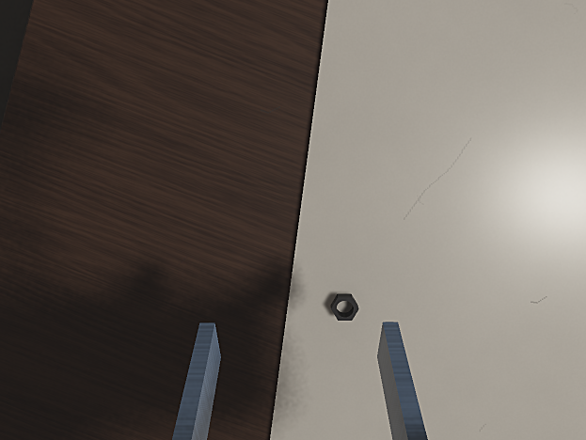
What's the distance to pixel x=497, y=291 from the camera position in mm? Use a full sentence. Measured from the camera, pixel x=497, y=291 is 168 millimeters away.
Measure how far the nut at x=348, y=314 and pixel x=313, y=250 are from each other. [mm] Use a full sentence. As the crow flies, the nut at x=348, y=314 to pixel x=313, y=250 is 29 millimeters.
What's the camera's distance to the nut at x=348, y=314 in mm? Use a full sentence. From the lens, the nut at x=348, y=314 is about 170 millimeters away.
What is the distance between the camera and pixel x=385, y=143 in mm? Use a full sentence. The depth of pixel x=385, y=143 is 163 millimeters.
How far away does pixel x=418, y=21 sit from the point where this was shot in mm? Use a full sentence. The depth of pixel x=418, y=21 is 156 millimeters.
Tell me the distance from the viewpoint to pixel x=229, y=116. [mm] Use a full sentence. The distance between the lens and pixel x=229, y=116 is 168 millimeters.
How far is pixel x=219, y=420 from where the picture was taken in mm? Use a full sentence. From the look of it, pixel x=219, y=420 is 186 millimeters from the camera.
